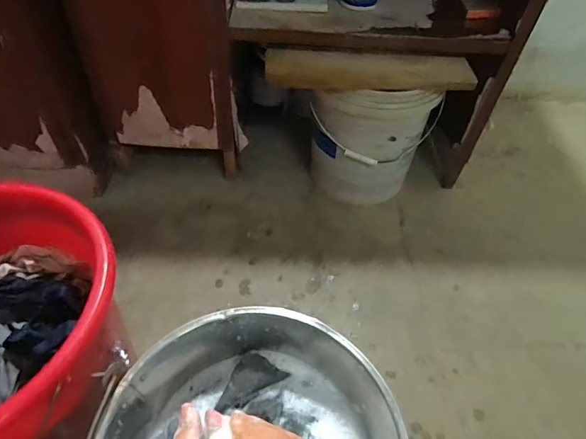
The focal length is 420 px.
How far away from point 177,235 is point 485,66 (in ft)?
2.474

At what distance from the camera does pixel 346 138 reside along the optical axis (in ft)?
2.909

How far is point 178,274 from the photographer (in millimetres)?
916

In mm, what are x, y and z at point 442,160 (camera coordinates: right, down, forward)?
(369, -146, 1041)

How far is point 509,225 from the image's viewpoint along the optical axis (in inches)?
40.44

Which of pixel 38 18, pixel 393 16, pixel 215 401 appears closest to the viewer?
pixel 215 401

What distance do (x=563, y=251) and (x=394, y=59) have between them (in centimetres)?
61.6

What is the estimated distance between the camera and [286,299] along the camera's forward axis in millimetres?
888

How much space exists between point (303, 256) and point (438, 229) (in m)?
0.363

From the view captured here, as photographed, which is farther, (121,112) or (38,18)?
(121,112)

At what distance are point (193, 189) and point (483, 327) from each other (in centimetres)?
73.6

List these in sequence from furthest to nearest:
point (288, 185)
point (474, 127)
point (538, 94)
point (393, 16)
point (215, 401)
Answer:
point (538, 94), point (288, 185), point (474, 127), point (393, 16), point (215, 401)

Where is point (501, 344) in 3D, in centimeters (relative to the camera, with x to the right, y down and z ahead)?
(41.6, 25.0, 84.1)

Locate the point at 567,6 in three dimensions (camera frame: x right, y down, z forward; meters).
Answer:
(0.737, -0.574, 1.131)

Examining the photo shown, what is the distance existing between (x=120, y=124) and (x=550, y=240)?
1033 mm

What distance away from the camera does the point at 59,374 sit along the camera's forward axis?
1.427 ft

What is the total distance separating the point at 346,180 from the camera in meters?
0.968

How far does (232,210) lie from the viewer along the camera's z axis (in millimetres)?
1031

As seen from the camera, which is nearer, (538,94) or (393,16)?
(393,16)

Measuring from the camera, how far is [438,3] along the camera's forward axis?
87.6 centimetres

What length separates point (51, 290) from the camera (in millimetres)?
597

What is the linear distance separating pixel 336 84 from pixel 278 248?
37.7 centimetres
